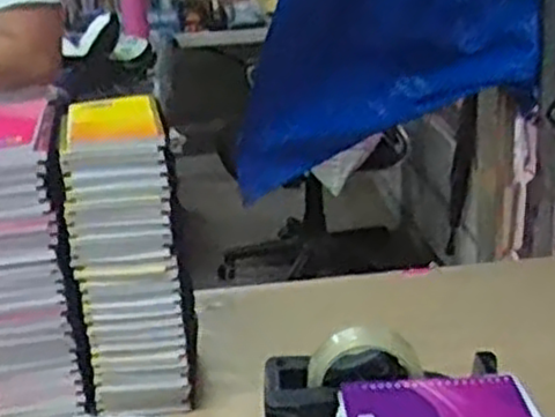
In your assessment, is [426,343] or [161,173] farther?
[426,343]

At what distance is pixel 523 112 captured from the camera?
243.2 centimetres

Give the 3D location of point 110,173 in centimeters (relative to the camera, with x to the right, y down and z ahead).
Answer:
(-14.3, -3.0, 73.7)

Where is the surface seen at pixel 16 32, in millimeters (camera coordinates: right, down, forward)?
(-444, -299, 1454)

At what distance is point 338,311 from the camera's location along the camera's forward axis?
3.620 ft

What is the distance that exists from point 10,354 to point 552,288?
0.67m

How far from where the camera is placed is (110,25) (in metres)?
2.87

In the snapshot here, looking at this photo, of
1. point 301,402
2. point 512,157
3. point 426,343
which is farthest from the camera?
point 512,157

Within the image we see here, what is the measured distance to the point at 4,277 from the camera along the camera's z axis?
2.532 ft

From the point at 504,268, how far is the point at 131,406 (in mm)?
536

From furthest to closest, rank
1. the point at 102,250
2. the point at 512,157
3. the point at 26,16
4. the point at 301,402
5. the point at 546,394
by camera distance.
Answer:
the point at 512,157
the point at 26,16
the point at 546,394
the point at 102,250
the point at 301,402

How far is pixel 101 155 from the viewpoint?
0.73m

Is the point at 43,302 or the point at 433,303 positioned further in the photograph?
the point at 433,303

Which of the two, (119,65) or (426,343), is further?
(119,65)

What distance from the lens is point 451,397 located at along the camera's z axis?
0.65 m

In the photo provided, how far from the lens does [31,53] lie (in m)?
1.47

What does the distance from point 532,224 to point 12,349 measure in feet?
6.54

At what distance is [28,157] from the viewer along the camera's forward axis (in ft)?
2.36

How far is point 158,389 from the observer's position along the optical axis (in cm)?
84.9

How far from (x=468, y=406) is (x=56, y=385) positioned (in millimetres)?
407

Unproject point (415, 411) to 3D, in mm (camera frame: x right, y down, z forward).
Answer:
(101, 149, 637)

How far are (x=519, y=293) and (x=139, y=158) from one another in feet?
1.93

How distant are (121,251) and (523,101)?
6.015 feet
